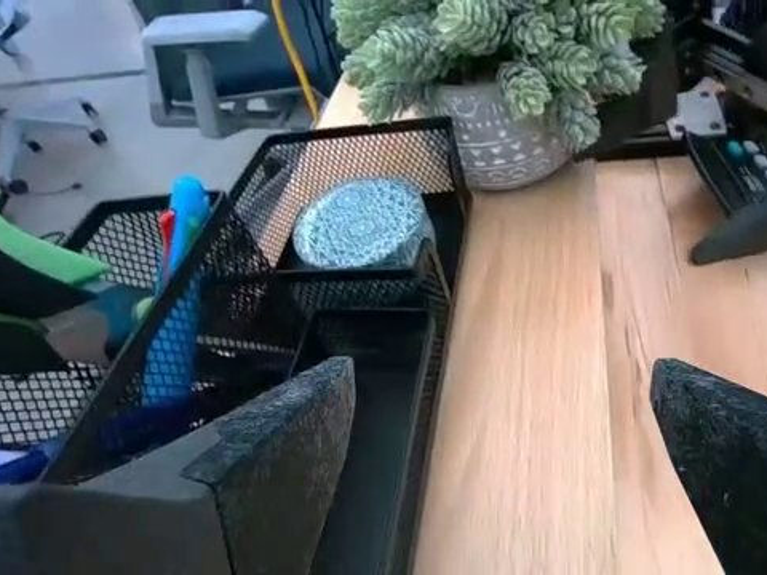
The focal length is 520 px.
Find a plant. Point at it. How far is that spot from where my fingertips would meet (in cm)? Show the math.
Where the fingertips would meet: at (509, 383), depth: about 11.0 cm
Plant: at (504, 47), depth: about 24.3 cm
Ahead = object depth - fingertip depth = 24.3 - 11.0 = 13.3 cm
Right of the fingertips: about 1.0 cm
Down from the fingertips: about -13.5 cm
Distance = sqrt(ahead^2 + right^2 + down^2) = sqrt(13.3^2 + 1.0^2 + (-13.5)^2) = 19.0 cm
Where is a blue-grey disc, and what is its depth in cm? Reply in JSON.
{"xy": [358, 224], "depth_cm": 23.2}
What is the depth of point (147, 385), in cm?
13.6
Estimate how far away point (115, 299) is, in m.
0.160
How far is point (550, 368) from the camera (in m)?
0.216
